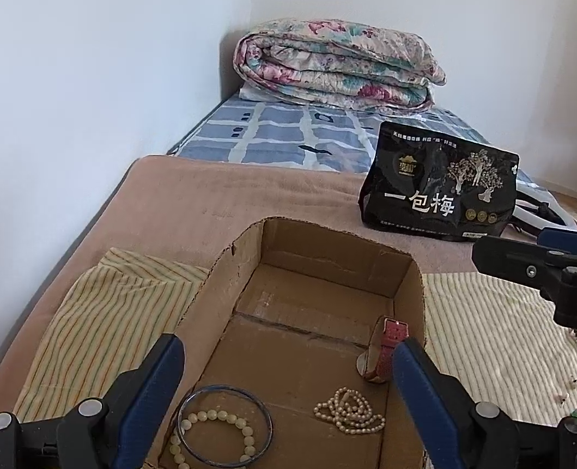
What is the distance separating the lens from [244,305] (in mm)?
311

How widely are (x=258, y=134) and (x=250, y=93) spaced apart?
14.70 inches

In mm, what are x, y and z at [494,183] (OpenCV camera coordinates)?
(308, -81, 432)

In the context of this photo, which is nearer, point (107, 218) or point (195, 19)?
point (107, 218)

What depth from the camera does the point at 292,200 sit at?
1.678 ft

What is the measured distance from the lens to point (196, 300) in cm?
24.2

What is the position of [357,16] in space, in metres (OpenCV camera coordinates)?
(0.318, -1.014, 1.300)

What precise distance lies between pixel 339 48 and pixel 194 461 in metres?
1.129

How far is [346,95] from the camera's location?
1.082 metres

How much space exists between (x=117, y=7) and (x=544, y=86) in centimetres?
201.8

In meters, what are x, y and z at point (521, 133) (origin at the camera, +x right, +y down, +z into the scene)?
(1.336, -0.599, 1.531)

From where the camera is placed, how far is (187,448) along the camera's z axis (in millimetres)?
190

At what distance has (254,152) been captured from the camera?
690mm

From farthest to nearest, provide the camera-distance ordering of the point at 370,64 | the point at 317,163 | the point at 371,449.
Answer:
the point at 370,64, the point at 317,163, the point at 371,449

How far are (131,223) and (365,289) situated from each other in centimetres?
31.0

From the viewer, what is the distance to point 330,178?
574 mm

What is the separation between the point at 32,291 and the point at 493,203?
625 millimetres

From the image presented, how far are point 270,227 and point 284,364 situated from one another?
14.0 cm

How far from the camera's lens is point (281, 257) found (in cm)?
36.0

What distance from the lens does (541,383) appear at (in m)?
0.254

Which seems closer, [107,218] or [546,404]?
[546,404]

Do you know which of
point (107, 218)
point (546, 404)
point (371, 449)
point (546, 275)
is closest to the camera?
point (546, 275)

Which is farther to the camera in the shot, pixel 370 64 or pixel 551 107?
pixel 551 107
